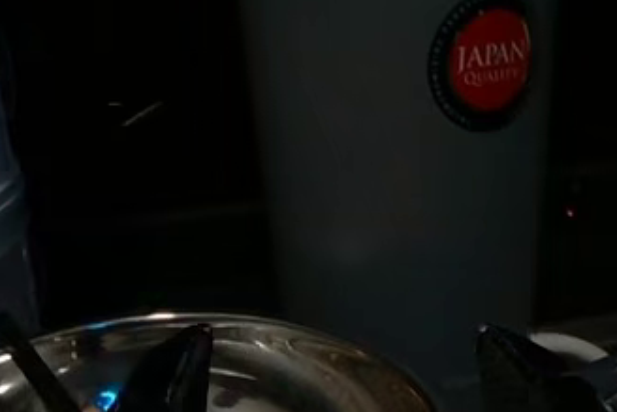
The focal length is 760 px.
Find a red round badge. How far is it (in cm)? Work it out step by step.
Pixel: (490, 49)
Opposite edges: (489, 10), (489, 111)
Size in pixels = 111 - 10 = 101 px
True size ≈ 3.4 cm
Distance = focal length * true size / size in pixels = 760 * 3.4 / 101 = 25.6 cm
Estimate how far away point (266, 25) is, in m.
0.275
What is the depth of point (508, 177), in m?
0.281
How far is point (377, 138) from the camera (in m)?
0.266
